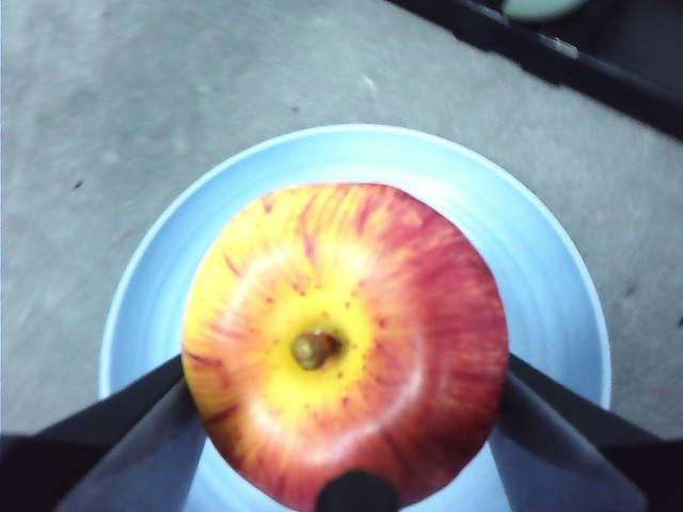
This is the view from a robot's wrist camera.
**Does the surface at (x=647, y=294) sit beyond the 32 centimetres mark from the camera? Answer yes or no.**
No.

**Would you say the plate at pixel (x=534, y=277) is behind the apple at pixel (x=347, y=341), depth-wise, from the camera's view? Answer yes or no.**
Yes.

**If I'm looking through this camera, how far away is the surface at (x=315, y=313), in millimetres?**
Maybe 91 millimetres.

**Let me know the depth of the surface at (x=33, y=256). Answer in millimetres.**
It's roughly 240 millimetres from the lens.

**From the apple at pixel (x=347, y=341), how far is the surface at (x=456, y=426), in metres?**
The distance is about 0.025 metres.

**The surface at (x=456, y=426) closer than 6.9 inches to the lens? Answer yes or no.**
Yes.

